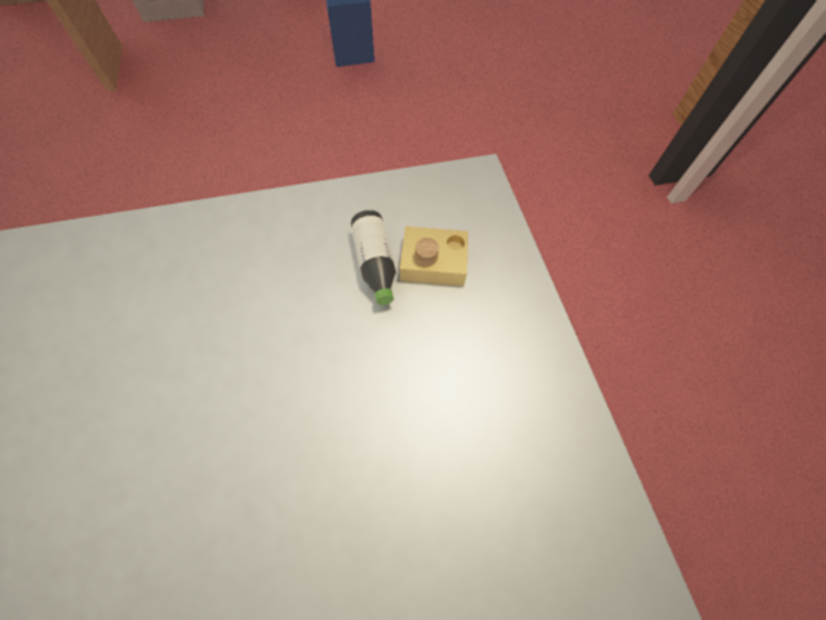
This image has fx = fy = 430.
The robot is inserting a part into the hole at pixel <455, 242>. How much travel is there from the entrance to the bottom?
approx. 1.8 cm
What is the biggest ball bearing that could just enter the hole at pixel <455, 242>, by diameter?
approx. 3.2 cm
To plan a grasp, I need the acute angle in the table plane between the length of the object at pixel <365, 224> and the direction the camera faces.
approx. 15 deg
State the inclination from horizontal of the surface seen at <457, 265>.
approx. 0 deg
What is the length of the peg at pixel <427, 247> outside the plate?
approx. 2.8 cm
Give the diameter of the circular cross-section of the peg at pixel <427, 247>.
approx. 3.9 cm
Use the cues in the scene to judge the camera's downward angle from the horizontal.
approx. 62 deg
